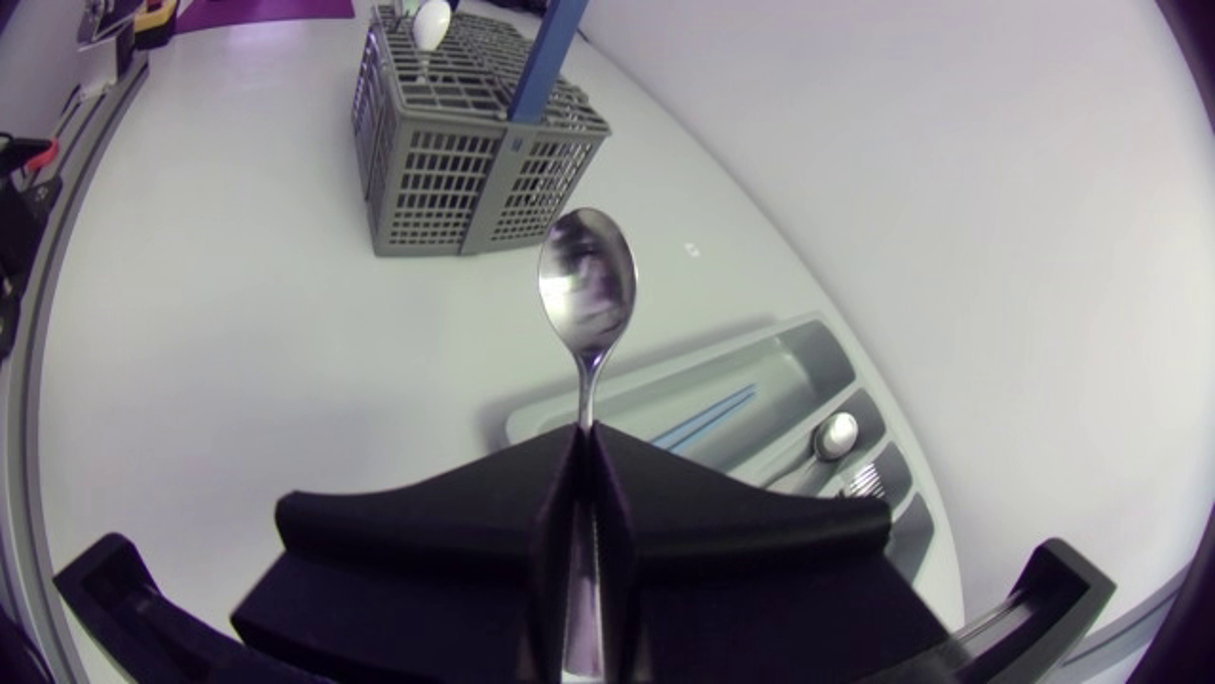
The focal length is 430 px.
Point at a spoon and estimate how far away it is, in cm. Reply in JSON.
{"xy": [589, 272], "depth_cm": 11.0}
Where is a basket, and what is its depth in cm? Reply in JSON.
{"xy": [469, 173], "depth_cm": 24.7}
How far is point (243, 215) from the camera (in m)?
0.237
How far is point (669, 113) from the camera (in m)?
0.775
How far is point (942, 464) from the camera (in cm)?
47.8
